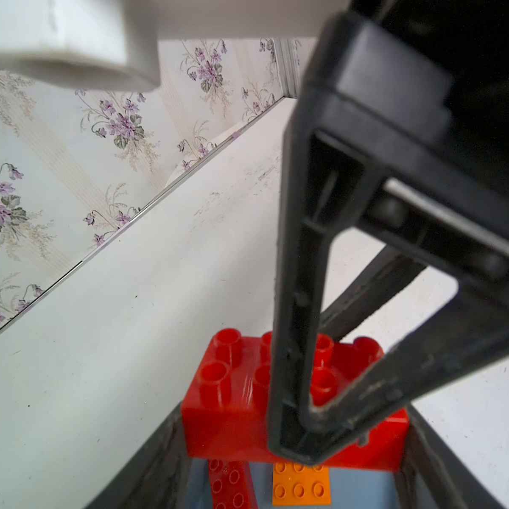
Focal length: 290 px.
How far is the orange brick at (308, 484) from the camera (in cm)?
23.9
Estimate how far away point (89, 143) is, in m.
0.494
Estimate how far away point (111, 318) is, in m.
0.411
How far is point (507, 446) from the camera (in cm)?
24.7
